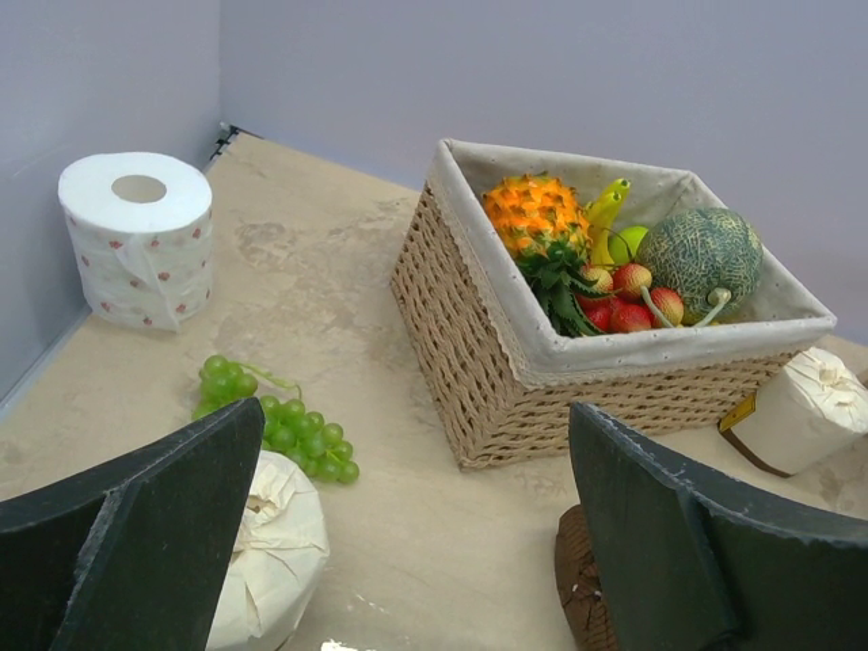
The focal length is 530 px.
Actual length of the paper towel roll located at 137,206, please.
It's 0.150 meters long.
Pick the nearer of the cream-wrapped roll located at 809,412 and the paper towel roll located at 137,206.
Looks like the paper towel roll.
